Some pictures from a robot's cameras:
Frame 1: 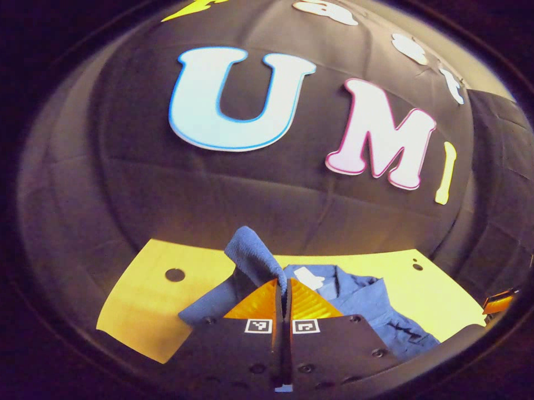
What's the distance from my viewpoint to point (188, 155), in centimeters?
36.4

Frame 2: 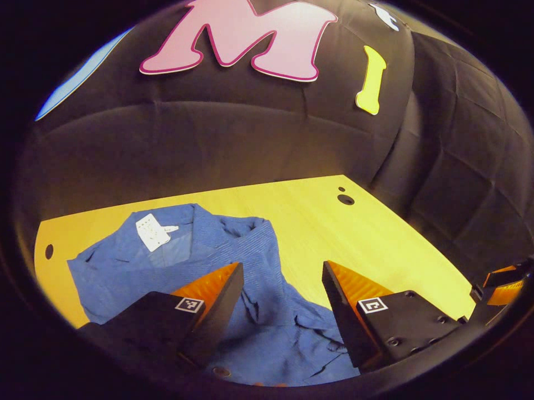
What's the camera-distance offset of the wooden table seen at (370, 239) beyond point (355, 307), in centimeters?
25.5

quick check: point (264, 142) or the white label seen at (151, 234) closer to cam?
white label seen at (151, 234)

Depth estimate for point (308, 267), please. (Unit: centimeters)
27.1

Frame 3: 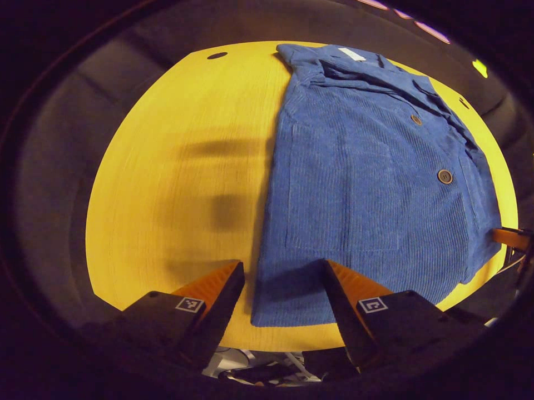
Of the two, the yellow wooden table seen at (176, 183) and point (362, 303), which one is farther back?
yellow wooden table seen at (176, 183)

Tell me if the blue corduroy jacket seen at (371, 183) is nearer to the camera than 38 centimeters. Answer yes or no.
Yes.

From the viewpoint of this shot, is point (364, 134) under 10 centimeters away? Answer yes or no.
No.

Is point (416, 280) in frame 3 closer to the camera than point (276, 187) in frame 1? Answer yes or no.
Yes.

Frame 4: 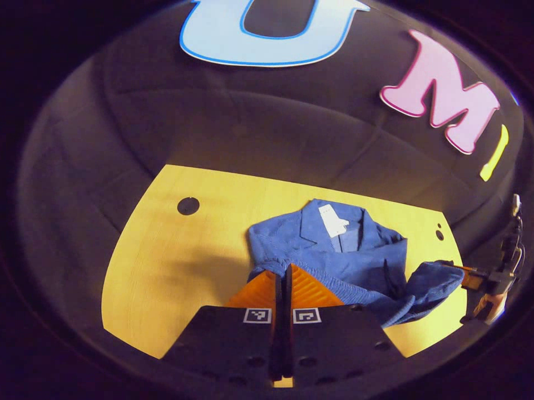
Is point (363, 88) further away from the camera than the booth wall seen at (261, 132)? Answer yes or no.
No.

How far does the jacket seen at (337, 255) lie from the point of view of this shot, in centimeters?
36.8

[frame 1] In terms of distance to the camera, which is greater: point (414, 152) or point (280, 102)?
point (414, 152)

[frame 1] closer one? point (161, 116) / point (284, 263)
point (161, 116)

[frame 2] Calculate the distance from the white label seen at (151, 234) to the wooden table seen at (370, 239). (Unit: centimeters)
44.5

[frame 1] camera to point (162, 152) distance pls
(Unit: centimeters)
35.5

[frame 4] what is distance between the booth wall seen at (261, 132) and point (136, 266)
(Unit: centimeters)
43.8

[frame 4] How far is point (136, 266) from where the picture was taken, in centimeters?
30.7

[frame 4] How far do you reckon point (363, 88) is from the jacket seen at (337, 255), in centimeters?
39.7

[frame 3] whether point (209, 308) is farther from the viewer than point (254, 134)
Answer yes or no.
No.

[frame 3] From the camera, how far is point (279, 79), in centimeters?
21.9

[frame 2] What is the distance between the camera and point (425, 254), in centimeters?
28.7

